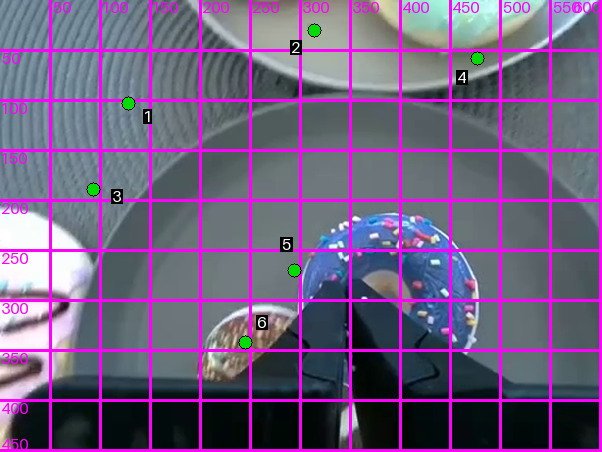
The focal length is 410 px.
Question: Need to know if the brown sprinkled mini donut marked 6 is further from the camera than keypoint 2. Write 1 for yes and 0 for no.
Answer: 0

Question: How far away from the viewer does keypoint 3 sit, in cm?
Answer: The camera is 17.9 cm from keypoint 3.

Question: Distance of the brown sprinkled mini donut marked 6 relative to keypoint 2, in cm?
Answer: roughly 13.3 cm

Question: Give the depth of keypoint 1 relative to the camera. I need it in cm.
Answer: Somewhere near 18.5 cm.

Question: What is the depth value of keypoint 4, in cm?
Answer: 15.2 cm or so.

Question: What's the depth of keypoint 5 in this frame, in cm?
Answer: It's about 16.1 cm away.

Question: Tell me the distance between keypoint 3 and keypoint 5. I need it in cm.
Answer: Around 9.8 cm.

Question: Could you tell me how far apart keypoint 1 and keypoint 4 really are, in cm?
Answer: Best guess: 14.9 cm.

